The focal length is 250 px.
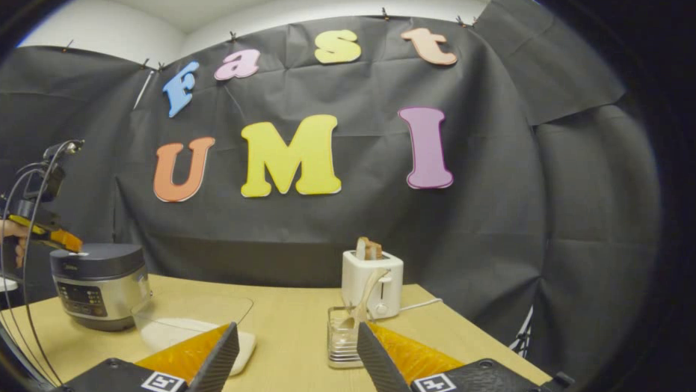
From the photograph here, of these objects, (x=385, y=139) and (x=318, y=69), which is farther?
(x=318, y=69)

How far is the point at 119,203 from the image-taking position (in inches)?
32.36

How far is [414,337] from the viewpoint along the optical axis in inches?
16.40

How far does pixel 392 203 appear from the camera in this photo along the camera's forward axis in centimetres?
76.9

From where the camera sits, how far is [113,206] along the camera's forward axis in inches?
32.01

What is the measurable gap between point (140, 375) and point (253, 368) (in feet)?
1.12

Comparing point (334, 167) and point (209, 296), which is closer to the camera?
point (209, 296)

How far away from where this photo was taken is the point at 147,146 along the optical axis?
0.91m

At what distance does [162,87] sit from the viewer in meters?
1.00

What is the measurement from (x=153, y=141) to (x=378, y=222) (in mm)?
1131

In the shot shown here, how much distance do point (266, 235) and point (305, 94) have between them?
2.023 ft

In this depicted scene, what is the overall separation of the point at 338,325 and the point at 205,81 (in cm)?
129.6

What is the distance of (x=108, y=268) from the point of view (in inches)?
10.85

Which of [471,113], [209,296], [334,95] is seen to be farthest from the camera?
[334,95]

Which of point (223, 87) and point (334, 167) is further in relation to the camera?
point (223, 87)

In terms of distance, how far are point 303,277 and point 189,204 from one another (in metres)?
0.55

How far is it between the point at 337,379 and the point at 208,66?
150.3 centimetres

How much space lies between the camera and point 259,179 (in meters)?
0.82

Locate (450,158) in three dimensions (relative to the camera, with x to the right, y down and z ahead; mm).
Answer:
(336, -149, 751)

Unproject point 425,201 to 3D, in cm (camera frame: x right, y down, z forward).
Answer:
(24.9, 1.1, 76.1)

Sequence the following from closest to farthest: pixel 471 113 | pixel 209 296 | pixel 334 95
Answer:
pixel 209 296
pixel 471 113
pixel 334 95

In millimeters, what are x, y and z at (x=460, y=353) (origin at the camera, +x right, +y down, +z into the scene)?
(232, 305, 333)

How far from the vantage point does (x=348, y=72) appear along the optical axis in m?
0.87
